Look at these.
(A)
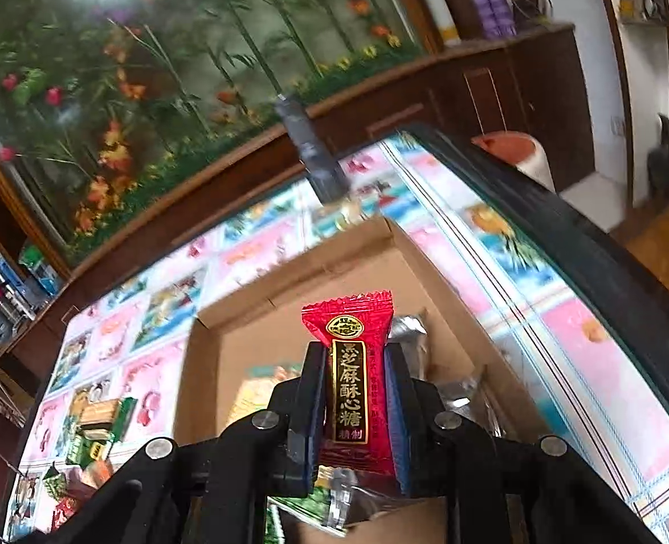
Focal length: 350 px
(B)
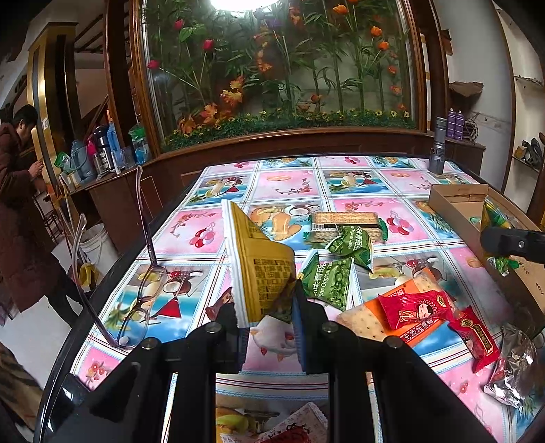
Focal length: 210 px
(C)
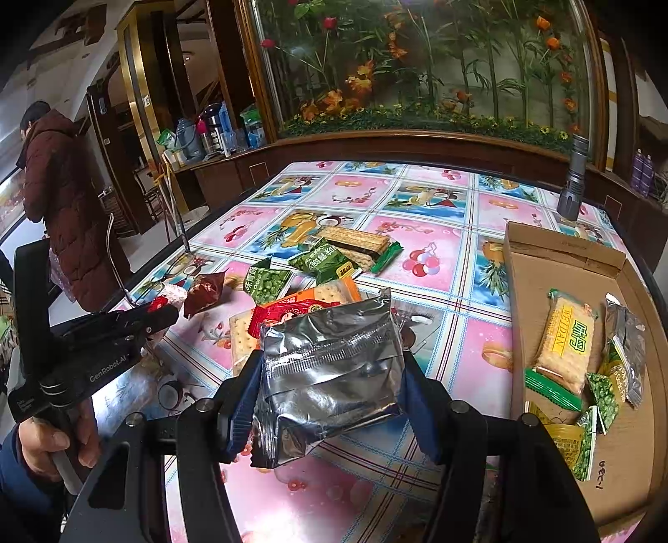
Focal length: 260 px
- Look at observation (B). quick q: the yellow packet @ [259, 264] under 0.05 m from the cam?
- no
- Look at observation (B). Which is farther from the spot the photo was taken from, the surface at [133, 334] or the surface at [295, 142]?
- the surface at [295, 142]
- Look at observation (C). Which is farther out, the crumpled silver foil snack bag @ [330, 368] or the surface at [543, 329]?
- the surface at [543, 329]
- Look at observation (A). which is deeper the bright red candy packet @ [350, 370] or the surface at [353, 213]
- the surface at [353, 213]
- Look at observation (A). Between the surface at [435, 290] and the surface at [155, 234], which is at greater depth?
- the surface at [155, 234]
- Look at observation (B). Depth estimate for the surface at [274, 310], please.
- about 0.094 m
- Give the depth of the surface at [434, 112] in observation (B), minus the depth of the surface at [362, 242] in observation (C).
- 0.823 m
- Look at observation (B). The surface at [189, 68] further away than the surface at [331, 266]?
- yes
